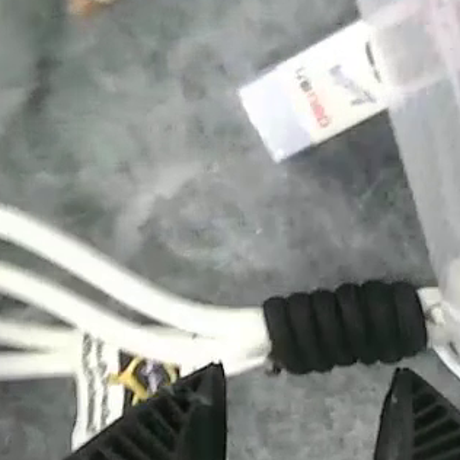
**What size is the small printed eraser at x=316, y=95 along its longest edge in m? A rough figure will do. Number only.**
0.03

**What distance separates the small printed eraser at x=316, y=95 from the camera in m? A rough figure will do. Number only.**
0.13

